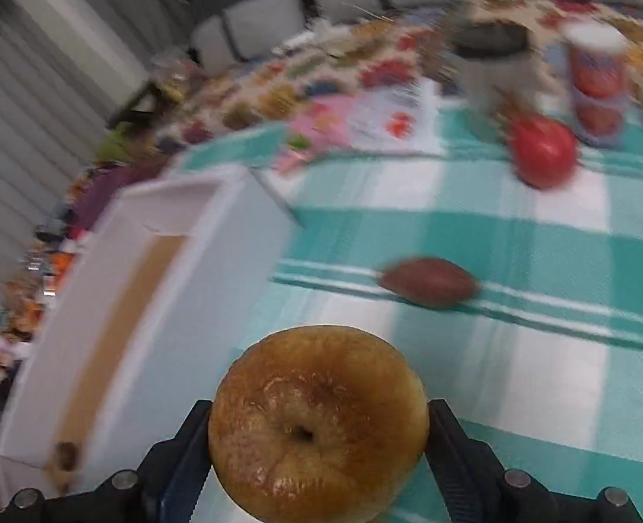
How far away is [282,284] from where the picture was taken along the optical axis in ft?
1.207

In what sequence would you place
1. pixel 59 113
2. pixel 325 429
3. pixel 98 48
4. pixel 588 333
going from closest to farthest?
pixel 325 429, pixel 588 333, pixel 98 48, pixel 59 113

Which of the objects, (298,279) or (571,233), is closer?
(571,233)

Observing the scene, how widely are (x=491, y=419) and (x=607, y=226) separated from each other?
189 mm

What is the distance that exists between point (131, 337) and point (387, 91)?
1.541 ft

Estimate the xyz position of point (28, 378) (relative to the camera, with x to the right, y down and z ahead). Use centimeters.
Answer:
(-43.8, 15.6, 39.3)

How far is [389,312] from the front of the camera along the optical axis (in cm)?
29.1

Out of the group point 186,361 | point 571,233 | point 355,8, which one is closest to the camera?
point 571,233

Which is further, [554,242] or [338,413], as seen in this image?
[554,242]

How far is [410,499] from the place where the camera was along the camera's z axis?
0.197 m

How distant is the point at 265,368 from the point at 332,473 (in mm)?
32

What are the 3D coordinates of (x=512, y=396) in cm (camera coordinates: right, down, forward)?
(12.8, 8.6, 20.7)

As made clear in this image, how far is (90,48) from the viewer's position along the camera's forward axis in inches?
51.96

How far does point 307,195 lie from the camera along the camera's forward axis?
17.21 inches

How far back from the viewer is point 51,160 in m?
1.851

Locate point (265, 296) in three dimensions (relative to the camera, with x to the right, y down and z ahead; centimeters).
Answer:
(-5.7, 3.5, 37.0)

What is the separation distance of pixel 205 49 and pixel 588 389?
165.2 centimetres

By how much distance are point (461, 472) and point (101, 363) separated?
20.76 inches

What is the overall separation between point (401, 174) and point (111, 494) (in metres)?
0.378

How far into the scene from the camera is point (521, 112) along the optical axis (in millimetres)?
312

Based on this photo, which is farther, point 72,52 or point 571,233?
point 72,52

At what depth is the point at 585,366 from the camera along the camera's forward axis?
19.1 centimetres

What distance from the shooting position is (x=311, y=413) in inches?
3.30
